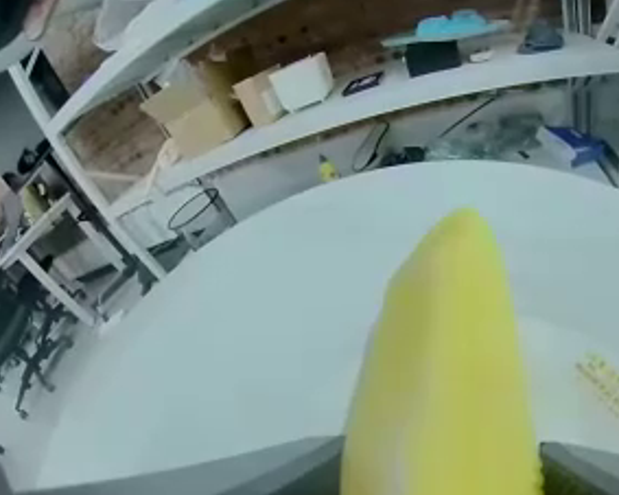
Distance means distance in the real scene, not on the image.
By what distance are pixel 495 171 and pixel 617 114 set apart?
50.30 inches

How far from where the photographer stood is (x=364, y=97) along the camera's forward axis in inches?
32.96

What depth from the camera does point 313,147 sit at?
5.190 feet

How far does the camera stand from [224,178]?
1882 millimetres

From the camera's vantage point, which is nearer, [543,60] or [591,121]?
[543,60]

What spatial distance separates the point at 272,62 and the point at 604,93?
1392mm

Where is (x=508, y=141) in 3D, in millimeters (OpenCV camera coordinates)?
(704, -422, 1047)

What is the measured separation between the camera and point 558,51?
602 mm

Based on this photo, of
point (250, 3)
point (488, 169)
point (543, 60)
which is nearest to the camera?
point (488, 169)

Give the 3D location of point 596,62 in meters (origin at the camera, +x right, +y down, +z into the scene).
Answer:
(0.607, -0.467, 0.518)

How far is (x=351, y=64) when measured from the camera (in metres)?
1.34

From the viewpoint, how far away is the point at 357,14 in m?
1.20

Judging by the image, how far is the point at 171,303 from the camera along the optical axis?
1.002 feet

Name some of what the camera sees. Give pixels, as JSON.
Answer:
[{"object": "corn cob", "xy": [438, 469]}, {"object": "worktop", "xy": [228, 316]}]

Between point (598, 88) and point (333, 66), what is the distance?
1092 mm

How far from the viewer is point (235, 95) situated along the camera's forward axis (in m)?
1.08

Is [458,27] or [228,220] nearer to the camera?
[458,27]

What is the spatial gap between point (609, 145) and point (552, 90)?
12.50 inches
